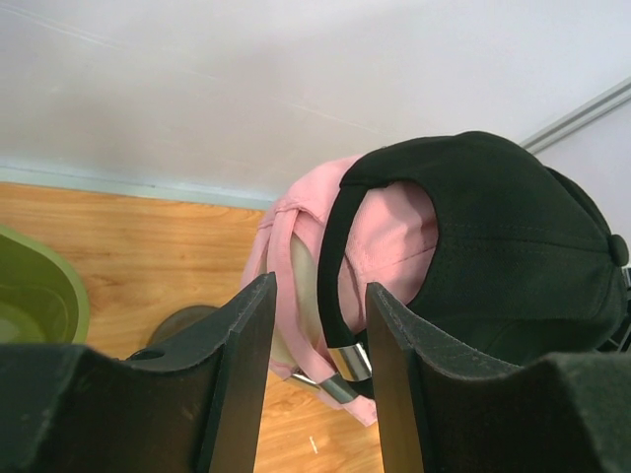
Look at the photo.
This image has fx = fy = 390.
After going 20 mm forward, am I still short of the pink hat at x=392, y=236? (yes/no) yes
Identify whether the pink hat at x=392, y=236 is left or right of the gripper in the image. right
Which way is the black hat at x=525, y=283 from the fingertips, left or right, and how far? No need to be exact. right: 92 mm
